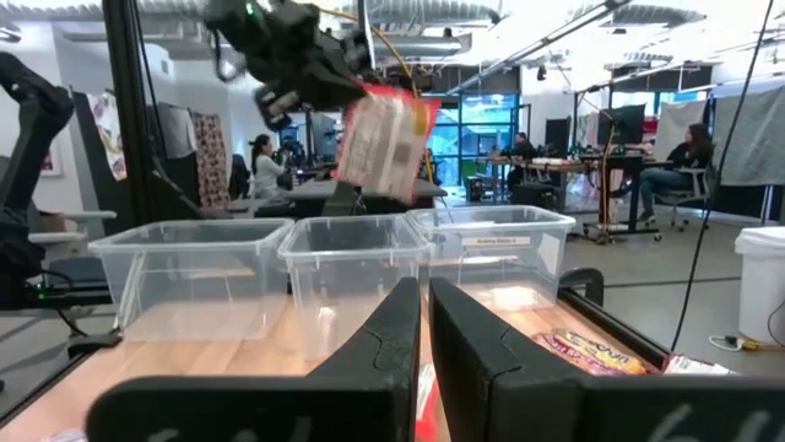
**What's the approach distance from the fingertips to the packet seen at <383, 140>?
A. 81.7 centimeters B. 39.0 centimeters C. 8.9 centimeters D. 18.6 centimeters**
B

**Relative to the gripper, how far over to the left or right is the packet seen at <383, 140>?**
1.9 centimeters left

